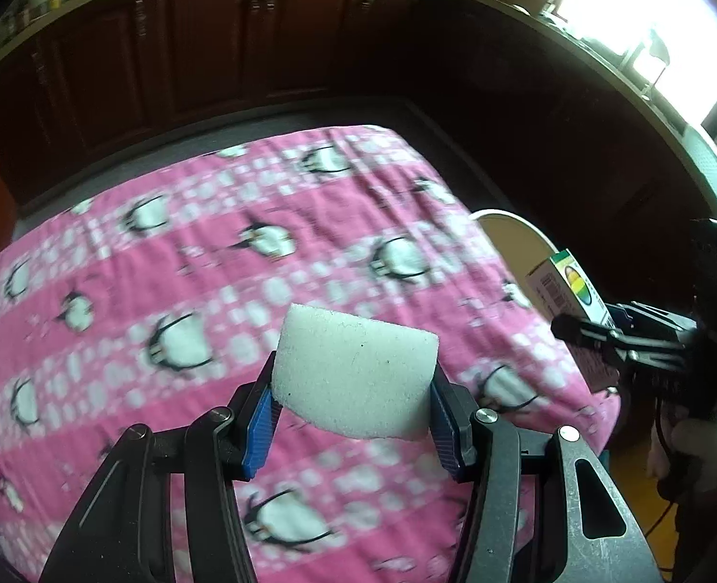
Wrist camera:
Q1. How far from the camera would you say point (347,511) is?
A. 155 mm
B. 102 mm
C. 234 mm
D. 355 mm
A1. A.

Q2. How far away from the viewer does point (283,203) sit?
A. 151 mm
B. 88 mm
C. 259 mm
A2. C.

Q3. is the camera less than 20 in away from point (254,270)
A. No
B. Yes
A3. B.

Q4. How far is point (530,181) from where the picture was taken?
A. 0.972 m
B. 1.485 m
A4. A.

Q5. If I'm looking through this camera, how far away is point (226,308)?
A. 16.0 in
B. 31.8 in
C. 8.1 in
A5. C.

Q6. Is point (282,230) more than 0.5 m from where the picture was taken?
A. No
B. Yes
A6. A.

